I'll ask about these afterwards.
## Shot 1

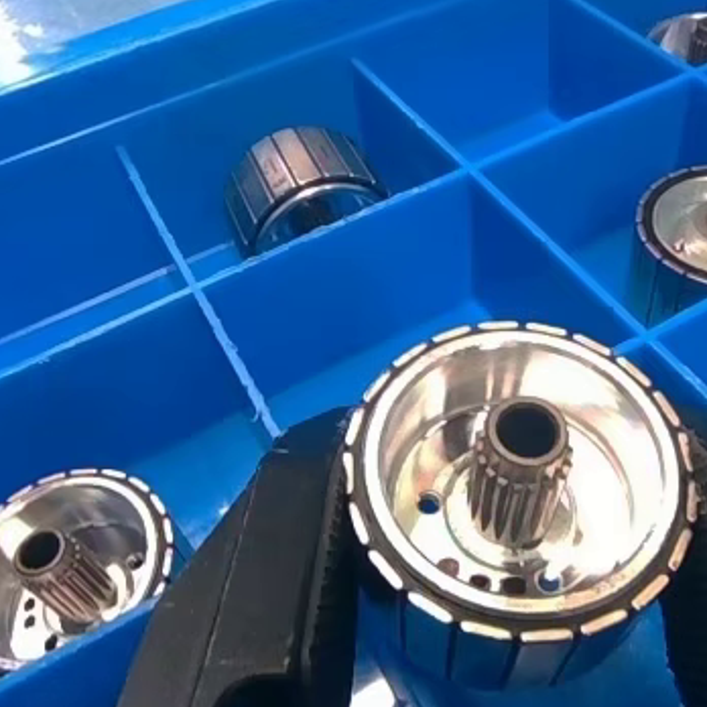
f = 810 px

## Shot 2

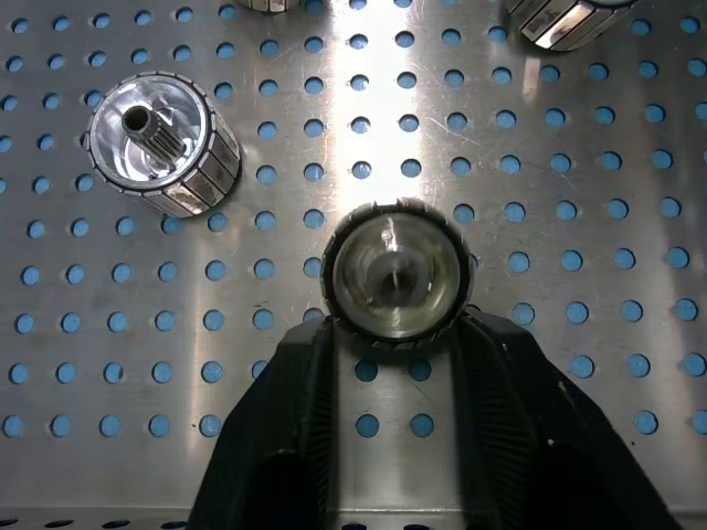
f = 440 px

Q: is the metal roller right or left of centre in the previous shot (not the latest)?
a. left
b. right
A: b. right
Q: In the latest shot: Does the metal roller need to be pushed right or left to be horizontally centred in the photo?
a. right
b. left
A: a. right
